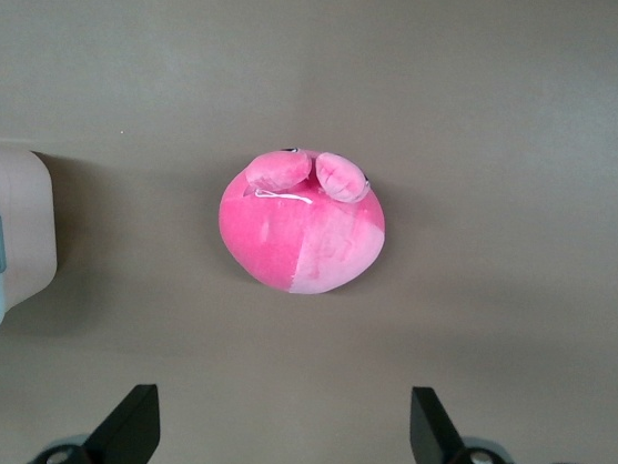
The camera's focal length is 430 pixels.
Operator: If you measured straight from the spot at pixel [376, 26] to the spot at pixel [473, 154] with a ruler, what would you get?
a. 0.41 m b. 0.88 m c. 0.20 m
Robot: c. 0.20 m
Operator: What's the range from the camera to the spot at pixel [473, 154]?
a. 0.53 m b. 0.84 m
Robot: a. 0.53 m
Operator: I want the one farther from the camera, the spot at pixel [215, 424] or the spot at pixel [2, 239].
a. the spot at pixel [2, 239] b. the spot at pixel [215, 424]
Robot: b. the spot at pixel [215, 424]
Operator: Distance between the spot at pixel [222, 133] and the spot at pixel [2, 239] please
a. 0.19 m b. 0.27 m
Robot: b. 0.27 m
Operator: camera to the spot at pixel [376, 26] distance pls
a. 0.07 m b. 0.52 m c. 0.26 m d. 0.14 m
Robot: b. 0.52 m
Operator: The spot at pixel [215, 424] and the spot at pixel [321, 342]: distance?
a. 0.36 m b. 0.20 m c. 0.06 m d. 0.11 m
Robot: b. 0.20 m
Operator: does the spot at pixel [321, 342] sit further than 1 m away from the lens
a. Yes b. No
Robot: b. No
